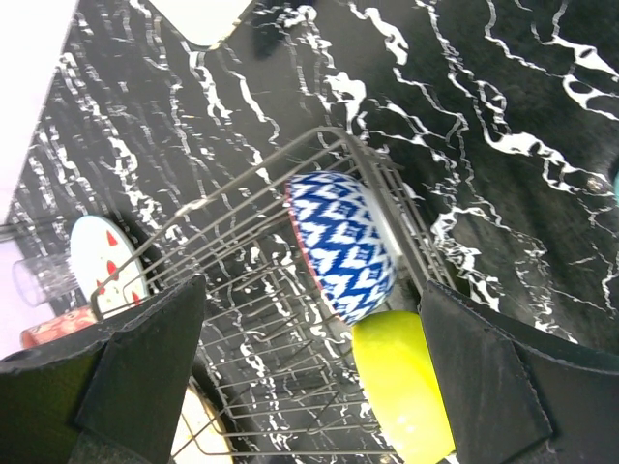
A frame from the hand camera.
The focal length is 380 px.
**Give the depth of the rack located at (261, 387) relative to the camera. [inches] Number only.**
19.6

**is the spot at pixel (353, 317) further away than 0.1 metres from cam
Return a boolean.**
True

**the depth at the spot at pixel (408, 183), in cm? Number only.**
31.7

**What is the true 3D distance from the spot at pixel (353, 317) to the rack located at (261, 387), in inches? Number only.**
12.2

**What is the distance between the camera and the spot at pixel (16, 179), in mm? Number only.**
753

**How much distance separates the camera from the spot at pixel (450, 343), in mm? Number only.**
116

